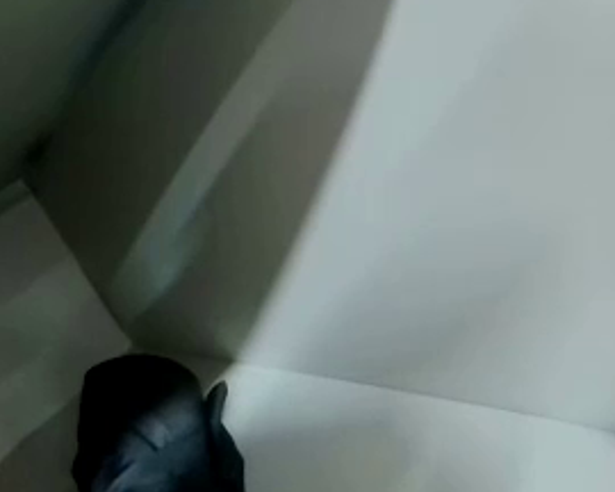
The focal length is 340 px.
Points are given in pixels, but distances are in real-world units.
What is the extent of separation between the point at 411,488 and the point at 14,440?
0.322m

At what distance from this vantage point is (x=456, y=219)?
12.9 centimetres

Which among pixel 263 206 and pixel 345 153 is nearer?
pixel 345 153

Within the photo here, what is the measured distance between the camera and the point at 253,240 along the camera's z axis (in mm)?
175

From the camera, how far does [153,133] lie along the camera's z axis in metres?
0.168

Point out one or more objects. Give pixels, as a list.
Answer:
- dark folded umbrella (149, 458)

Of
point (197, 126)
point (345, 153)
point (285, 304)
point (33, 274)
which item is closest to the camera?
point (345, 153)

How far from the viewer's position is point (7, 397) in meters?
0.202

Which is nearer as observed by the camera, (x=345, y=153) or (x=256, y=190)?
(x=345, y=153)

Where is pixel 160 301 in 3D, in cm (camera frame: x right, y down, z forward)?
(-10.8, 3.8, 24.4)

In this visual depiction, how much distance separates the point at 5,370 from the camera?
206mm

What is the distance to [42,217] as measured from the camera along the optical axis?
0.263 meters

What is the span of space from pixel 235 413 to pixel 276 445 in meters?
0.040

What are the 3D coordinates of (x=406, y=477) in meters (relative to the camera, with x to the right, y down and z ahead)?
(0.047, 0.087, 0.127)

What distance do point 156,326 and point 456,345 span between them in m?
0.224

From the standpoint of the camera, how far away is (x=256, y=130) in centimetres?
14.6

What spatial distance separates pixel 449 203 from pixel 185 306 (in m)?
0.176

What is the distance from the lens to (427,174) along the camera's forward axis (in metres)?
0.127
